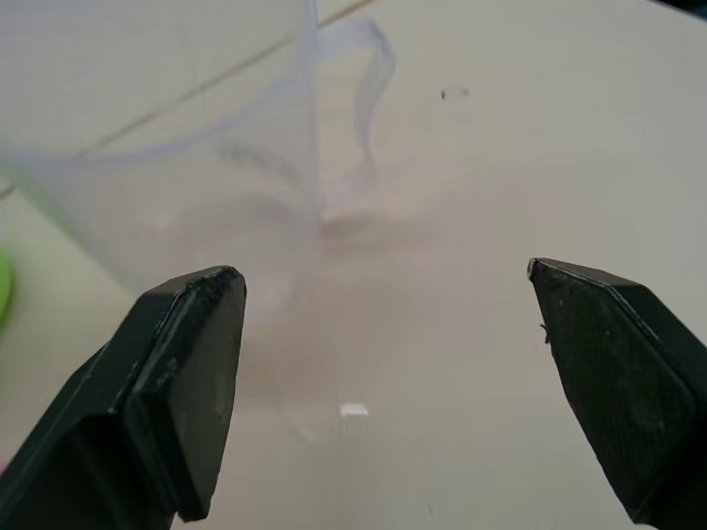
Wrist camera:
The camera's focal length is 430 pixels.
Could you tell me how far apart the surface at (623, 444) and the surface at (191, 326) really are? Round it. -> 7 centimetres
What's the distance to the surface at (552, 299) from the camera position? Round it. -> 9 centimetres
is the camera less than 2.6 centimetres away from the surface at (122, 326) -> No
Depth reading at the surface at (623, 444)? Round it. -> 7 centimetres
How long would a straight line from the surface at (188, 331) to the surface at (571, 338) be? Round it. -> 7 centimetres
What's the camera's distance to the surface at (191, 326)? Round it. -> 7 centimetres
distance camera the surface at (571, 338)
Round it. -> 8 centimetres
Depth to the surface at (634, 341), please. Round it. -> 7 centimetres
